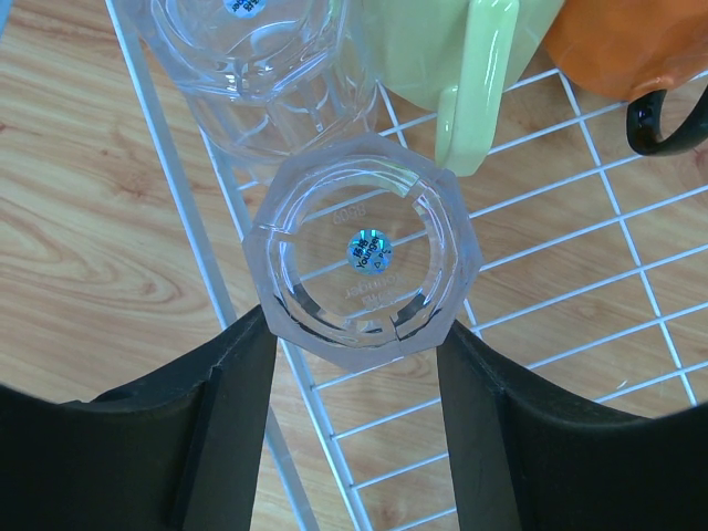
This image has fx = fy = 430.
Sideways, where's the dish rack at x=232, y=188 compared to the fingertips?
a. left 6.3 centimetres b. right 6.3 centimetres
a
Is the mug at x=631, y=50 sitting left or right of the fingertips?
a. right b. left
a
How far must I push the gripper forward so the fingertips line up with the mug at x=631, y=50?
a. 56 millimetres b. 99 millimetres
b
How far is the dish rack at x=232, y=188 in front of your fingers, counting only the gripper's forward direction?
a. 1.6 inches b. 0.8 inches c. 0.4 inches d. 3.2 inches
d
